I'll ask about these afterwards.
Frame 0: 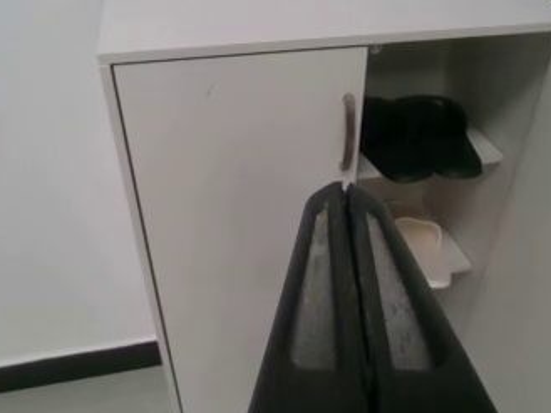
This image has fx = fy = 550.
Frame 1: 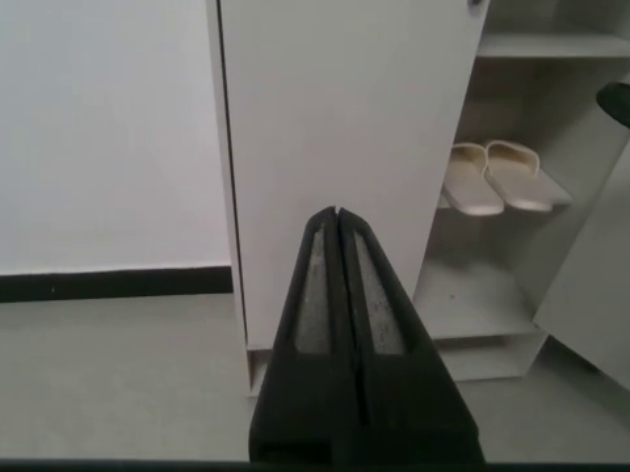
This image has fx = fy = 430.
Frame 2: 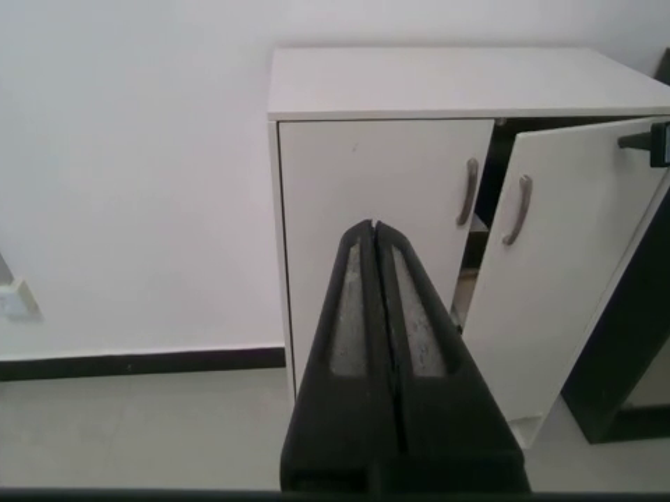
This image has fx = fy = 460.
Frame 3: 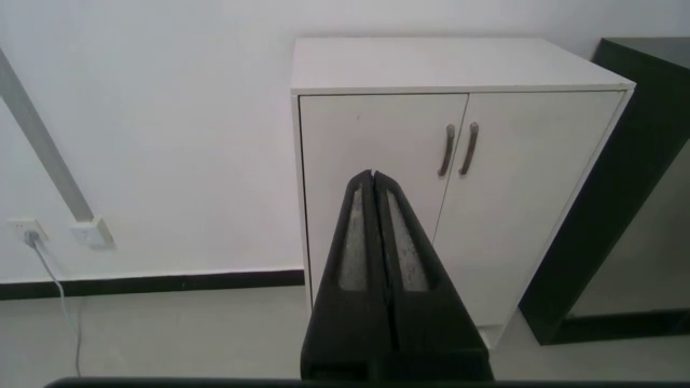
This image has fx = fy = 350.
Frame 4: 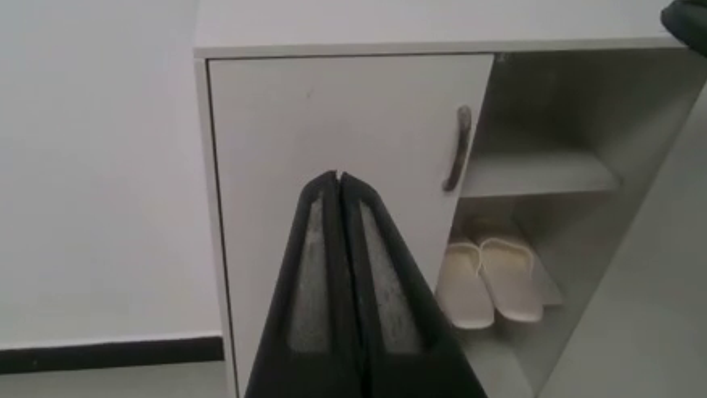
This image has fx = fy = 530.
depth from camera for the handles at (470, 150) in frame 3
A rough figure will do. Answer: 49 centimetres
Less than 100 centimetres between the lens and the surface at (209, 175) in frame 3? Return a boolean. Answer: True
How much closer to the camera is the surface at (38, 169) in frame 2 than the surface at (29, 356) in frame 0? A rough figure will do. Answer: 23 centimetres
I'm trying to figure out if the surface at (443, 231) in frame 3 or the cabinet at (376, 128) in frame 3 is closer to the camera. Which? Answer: The cabinet at (376, 128) in frame 3
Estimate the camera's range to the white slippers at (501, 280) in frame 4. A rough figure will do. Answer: 72 centimetres
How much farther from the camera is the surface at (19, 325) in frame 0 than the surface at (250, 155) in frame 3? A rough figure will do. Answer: 13 centimetres
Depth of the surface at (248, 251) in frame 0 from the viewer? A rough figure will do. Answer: 57 centimetres
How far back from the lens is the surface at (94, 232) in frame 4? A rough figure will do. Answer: 72 centimetres
